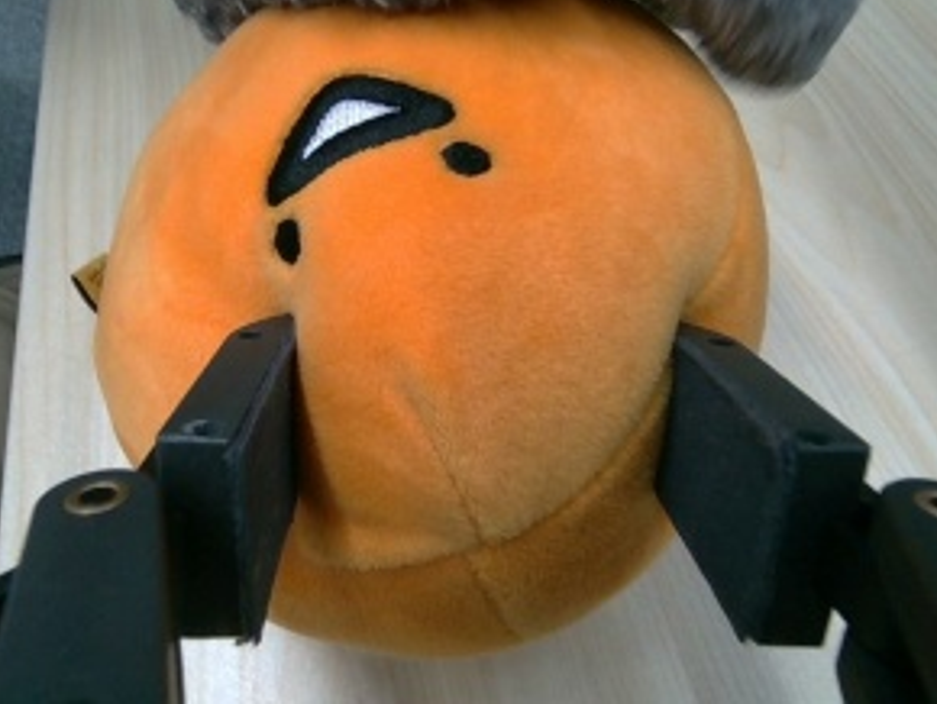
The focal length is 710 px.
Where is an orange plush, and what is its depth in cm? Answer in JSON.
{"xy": [447, 253], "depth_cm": 8.0}
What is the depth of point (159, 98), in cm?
24.9
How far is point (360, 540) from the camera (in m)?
0.084
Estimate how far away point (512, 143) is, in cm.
8.6
